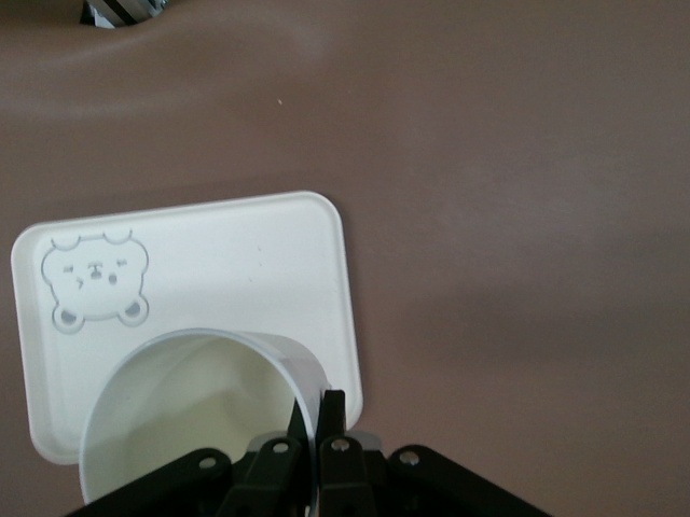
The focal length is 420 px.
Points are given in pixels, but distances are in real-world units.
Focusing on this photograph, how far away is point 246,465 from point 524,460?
35.0 centimetres

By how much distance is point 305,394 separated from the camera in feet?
0.459

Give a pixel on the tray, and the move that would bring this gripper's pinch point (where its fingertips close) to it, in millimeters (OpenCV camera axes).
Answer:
(236,259), offset (-91, -61, 221)

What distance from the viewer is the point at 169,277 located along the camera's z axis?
0.387 metres

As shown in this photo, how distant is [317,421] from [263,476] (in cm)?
3.8

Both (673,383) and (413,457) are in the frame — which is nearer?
(413,457)

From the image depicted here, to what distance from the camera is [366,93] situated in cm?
38.4

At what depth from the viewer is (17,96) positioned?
39.2cm

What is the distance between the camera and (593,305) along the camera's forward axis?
14.89 inches

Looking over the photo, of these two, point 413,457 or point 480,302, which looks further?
point 480,302

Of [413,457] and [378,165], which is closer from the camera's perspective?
[413,457]

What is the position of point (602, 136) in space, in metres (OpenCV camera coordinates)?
(0.233, -0.114, 0.378)

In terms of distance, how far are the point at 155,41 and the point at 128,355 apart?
351mm

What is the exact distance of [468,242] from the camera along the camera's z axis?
38.2 cm

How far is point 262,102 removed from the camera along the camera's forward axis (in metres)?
0.386

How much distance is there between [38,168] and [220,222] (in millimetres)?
184

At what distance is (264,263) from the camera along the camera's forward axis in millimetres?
384

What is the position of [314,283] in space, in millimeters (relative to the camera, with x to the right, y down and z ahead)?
(-31, 22, 383)
